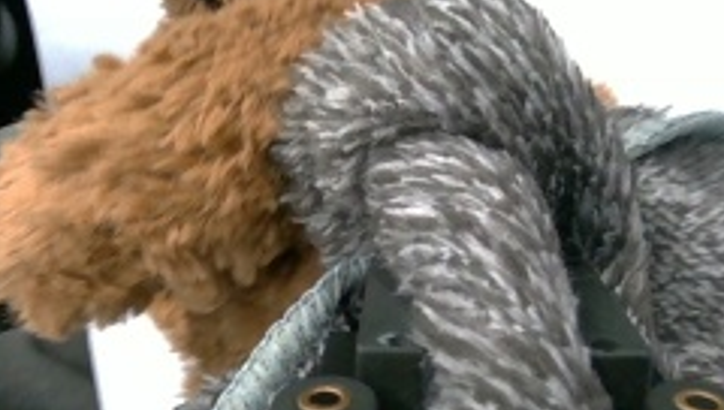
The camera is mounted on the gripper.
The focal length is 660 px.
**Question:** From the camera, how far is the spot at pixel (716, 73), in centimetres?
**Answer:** It's about 26.3 centimetres away.

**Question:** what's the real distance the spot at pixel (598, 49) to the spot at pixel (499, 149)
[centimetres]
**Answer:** Straight line: 23.2 centimetres.

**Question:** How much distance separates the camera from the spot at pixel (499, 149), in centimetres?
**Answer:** Estimated at 9.0 centimetres.

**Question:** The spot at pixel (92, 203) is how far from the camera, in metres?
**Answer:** About 0.152 metres from the camera.

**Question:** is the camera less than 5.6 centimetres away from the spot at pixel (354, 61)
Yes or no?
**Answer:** No

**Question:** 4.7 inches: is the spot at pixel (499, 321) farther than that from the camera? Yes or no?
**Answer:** No

